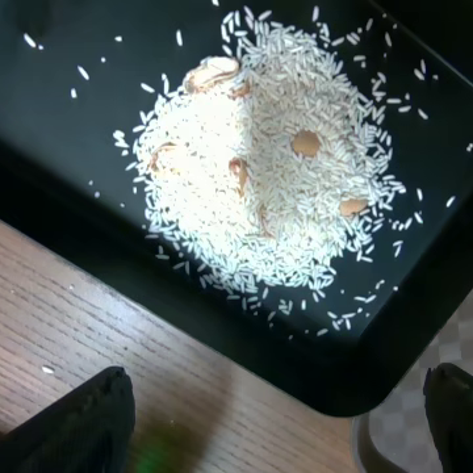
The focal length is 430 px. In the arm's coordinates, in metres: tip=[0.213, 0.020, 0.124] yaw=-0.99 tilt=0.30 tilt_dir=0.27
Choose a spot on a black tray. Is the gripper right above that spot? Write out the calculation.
Black tray: at (41, 132)
Going straight down, the gripper lands at: (251, 258)
Offset right in the image ≈ -0.103 m
Offset up in the image ≈ 0.064 m
Image right, in the arm's axes = (cos(yaw), sin(yaw)) = (cos(-0.99), sin(-0.99)) = (0.549, -0.836)
Image up, in the arm's axes = (-sin(yaw), cos(yaw)) = (0.836, 0.549)
Move = offset right × image right + offset up × image up = -0.103 × (0.549, -0.836) + 0.064 × (0.836, 0.549) = (-0.003, 0.121) m
Target = tip + move = (0.213, 0.020) + (-0.003, 0.121) = (0.210, 0.141) m
Length of the move = √((-0.003)² + 0.121²) = 0.121 m
Lined up (within 0.02 m)? 0.121 ≥ 0.02, so no
